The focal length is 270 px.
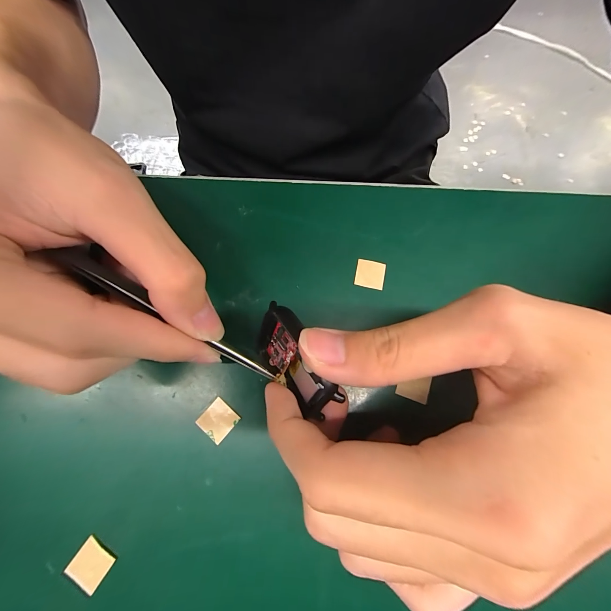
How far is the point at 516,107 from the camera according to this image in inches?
43.63

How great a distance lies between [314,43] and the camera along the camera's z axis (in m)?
0.225

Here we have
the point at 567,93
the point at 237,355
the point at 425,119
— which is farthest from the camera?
the point at 567,93

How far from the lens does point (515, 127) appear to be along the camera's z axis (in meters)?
1.101

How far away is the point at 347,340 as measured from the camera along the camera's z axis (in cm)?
9.5

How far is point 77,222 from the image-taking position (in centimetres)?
9.1

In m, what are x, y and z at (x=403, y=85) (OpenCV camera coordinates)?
(0.091, -0.205, 0.252)

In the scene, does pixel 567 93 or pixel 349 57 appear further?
pixel 567 93

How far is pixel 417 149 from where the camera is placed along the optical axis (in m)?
0.337

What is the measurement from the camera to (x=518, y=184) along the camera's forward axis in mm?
1030

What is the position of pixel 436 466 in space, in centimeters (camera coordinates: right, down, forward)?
(3.3, 4.1, 6.8)

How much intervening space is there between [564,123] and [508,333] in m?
1.621

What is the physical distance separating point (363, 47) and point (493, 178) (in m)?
1.119

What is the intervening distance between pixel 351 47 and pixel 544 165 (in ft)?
4.213

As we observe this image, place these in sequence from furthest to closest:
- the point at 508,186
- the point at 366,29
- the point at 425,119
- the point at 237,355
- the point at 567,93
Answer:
the point at 567,93, the point at 508,186, the point at 425,119, the point at 366,29, the point at 237,355

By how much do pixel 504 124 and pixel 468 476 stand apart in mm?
1514

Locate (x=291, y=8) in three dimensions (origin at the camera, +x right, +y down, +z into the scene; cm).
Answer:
(-1.1, -23.2, 21.1)

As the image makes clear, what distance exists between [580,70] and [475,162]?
773 mm

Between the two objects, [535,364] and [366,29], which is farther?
[366,29]

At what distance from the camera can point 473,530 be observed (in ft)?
0.208

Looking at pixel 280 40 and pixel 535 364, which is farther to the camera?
pixel 280 40

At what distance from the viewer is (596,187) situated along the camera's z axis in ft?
3.319

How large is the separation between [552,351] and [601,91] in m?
1.931
